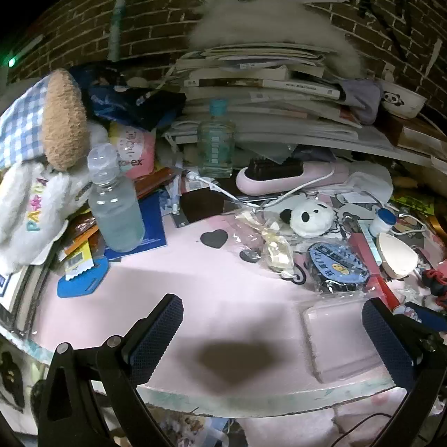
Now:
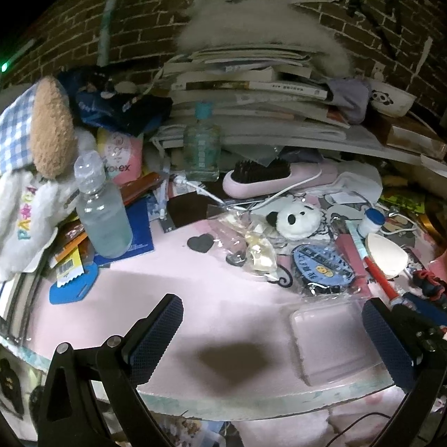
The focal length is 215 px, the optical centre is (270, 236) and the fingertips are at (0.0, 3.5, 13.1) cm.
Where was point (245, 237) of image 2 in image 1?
[262, 234]
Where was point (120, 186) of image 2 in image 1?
[133, 180]
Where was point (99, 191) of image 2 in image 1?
[112, 184]
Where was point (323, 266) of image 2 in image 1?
[339, 264]
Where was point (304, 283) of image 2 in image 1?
[321, 281]
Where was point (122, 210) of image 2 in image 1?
[136, 203]
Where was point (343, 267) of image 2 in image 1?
[357, 266]
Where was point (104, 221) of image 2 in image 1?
[116, 214]
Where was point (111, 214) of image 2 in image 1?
[124, 208]
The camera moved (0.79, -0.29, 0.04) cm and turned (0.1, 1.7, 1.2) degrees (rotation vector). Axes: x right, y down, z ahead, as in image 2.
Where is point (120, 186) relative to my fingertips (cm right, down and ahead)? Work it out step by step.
In image 1: (133, 180)
Lens distortion: too large to triangulate
Depth by eye ≈ 22.8 cm
Right of the camera ≈ -19.9 cm
Down from the camera ≈ -6.6 cm
Offset = (right, down, depth) − fingertips = (-19.9, -6.6, 22.8) − (0.0, 3.5, 13.1) = (-19.9, -10.1, 9.7) cm
Would the fingertips close on that exact spot? no
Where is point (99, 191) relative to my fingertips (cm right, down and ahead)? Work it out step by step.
In image 1: (112, 184)
Lens distortion: too large to triangulate
Depth by eye ≈ 13.6 cm
Right of the camera ≈ -14.5 cm
Down from the camera ≈ -3.8 cm
Offset = (right, down, depth) − fingertips = (-14.5, -3.8, 13.6) − (0.0, 3.5, 13.1) = (-14.5, -7.3, 0.5) cm
Would the fingertips close on that exact spot? no
